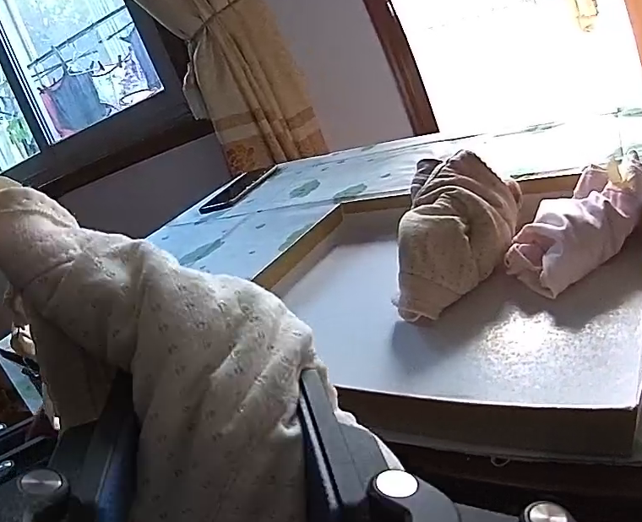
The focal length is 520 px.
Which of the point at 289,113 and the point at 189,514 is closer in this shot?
the point at 189,514

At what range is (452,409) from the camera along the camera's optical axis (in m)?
0.225

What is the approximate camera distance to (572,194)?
1.267 feet

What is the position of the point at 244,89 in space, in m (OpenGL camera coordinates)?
(-0.178, 0.423, -1.220)

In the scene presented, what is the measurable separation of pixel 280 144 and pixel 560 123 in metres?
0.798

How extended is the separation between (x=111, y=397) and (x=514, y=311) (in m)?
0.270

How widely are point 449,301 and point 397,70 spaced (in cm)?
107.1

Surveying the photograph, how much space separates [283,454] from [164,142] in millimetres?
1408

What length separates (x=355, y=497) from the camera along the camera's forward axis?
7.3cm

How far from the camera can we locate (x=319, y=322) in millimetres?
388

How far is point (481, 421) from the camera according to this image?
21.9 centimetres

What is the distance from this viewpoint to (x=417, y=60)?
49.87 inches

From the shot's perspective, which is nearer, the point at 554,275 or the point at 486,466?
the point at 486,466

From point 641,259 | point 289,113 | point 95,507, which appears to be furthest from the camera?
point 289,113

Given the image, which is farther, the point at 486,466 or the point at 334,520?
the point at 486,466

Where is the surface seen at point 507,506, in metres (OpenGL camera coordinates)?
(0.093, -0.114, -0.216)

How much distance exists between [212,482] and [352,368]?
0.774 ft

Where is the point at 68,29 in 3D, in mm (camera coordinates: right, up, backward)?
(-770, 744, -1379)

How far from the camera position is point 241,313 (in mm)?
107

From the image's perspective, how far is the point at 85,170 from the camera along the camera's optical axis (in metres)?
1.456

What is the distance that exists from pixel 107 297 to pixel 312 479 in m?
0.054

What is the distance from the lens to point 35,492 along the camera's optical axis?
6.6 cm

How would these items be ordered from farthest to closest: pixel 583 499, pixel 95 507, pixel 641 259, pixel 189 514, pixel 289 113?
pixel 289 113
pixel 641 259
pixel 583 499
pixel 189 514
pixel 95 507
